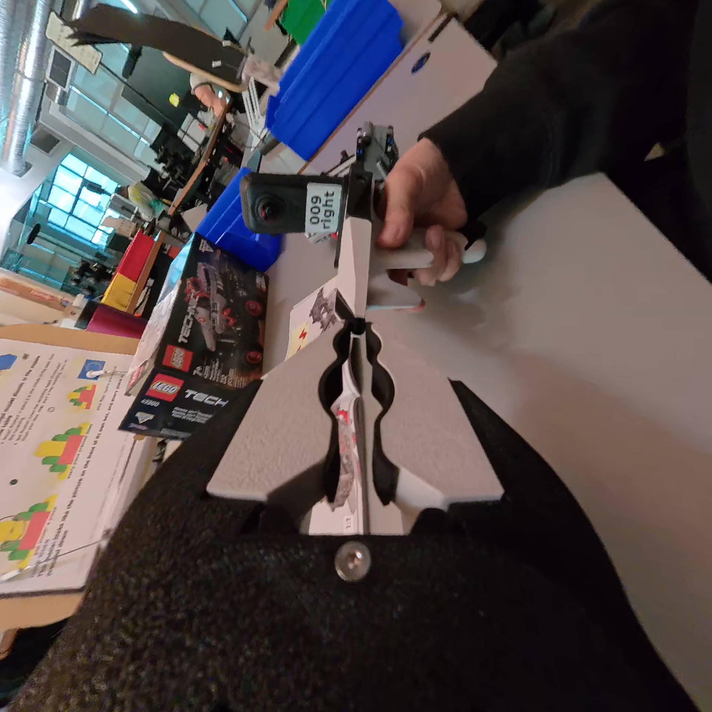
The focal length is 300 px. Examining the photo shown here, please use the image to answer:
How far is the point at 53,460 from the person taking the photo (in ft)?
1.19

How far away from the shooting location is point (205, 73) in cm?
90.6

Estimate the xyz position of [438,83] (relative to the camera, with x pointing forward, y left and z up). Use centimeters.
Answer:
(41.9, -11.5, 38.2)

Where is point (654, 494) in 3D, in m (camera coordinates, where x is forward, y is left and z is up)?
(0.147, -0.147, -0.068)

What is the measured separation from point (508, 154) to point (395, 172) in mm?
86

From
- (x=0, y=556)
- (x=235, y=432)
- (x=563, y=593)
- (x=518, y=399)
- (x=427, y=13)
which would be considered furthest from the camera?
(x=427, y=13)

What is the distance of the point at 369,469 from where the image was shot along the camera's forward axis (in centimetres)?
26.4

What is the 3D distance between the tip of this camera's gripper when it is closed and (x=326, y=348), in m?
0.04

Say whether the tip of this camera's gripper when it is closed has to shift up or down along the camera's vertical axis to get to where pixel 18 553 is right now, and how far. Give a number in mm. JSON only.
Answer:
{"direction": "down", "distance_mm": 223}

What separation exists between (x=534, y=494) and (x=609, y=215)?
0.23 meters

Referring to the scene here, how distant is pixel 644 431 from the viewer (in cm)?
15.7

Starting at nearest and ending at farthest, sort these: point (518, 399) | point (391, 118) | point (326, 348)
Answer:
point (326, 348), point (518, 399), point (391, 118)

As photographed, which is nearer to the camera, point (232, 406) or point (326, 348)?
point (232, 406)

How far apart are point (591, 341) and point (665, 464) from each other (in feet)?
0.24

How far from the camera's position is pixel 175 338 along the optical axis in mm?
376

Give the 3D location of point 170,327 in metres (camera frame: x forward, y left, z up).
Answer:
(0.378, 0.234, 0.036)

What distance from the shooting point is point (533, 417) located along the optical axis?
0.19 m

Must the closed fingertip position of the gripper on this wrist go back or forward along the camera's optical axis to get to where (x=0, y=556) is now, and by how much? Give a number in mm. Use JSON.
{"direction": "forward", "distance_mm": 158}

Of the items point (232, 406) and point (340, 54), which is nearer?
point (232, 406)

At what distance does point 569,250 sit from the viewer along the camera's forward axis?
216 mm

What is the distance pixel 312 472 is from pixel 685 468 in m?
0.18

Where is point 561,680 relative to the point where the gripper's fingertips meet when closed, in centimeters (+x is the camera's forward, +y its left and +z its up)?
(-11.4, -2.7, -5.6)

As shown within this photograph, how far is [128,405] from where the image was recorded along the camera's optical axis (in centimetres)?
41.9

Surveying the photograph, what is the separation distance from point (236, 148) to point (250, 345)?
13.314 ft

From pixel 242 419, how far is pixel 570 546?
7.8 cm

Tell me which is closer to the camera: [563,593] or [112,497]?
[563,593]

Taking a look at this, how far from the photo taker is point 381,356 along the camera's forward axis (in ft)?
0.35
